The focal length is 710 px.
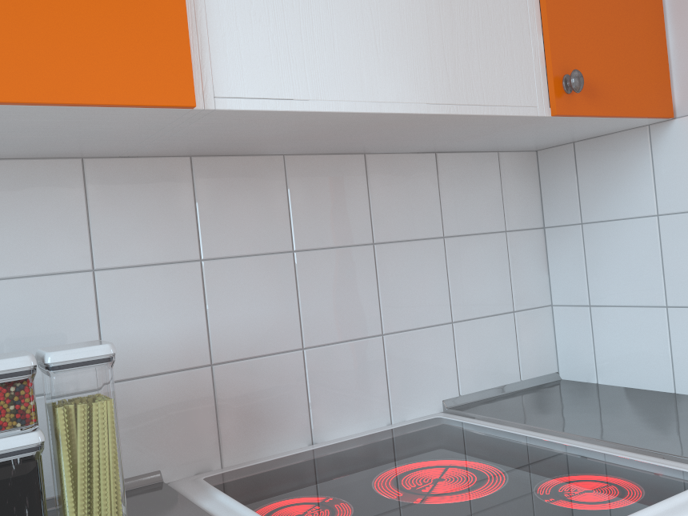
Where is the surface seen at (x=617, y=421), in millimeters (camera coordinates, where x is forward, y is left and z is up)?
(1295, -492, -294)

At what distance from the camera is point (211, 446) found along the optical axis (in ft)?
4.07

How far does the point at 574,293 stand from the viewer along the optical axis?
165cm

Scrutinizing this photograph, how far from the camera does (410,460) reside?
1174 millimetres

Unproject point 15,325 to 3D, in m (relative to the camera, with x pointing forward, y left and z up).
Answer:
(1.08, 0.51, -0.10)

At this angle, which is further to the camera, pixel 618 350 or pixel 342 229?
pixel 618 350

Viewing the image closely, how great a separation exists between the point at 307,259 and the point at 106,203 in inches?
15.4

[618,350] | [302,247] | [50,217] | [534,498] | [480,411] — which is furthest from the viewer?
[618,350]

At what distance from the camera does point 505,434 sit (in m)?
1.28

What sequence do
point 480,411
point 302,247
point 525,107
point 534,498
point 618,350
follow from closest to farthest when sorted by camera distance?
point 534,498
point 525,107
point 302,247
point 480,411
point 618,350

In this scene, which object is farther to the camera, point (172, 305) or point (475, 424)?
point (475, 424)

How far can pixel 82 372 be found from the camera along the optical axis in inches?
36.5

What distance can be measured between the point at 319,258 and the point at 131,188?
384mm

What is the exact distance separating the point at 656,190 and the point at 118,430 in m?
1.13

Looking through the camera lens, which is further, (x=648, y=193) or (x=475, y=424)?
(x=648, y=193)

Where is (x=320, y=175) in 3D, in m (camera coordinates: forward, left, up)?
(1.39, 0.05, 0.16)

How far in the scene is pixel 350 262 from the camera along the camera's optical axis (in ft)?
4.64

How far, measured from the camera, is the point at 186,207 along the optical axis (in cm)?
124

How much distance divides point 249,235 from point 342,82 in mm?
397

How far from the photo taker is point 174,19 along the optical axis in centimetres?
86

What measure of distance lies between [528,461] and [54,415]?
70 cm

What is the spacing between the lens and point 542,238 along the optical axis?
171cm

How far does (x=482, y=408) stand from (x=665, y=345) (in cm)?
39
